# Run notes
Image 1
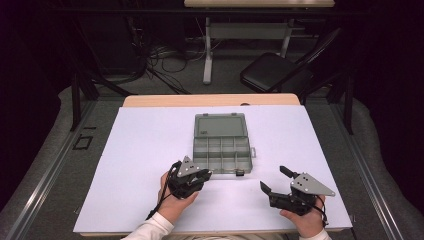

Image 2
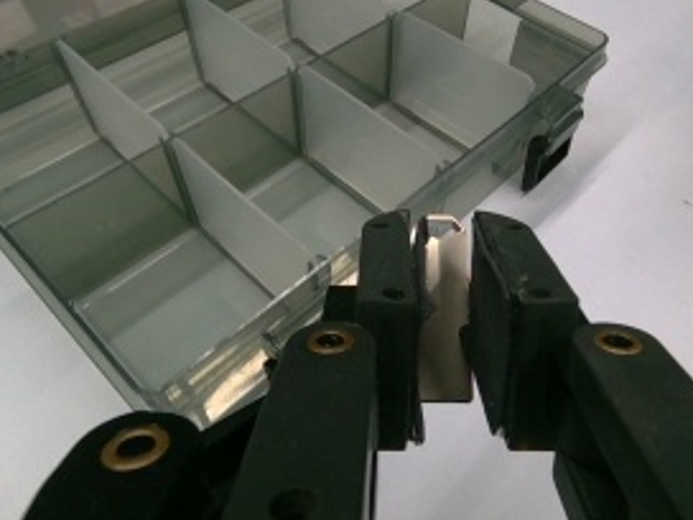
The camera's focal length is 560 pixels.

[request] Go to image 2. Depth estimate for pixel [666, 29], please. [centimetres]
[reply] I'd estimate 27.3 cm.
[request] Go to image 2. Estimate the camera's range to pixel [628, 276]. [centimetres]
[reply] 18.3 cm.
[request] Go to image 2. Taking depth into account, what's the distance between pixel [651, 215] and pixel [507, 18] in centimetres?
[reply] Around 9.9 cm, point to point.
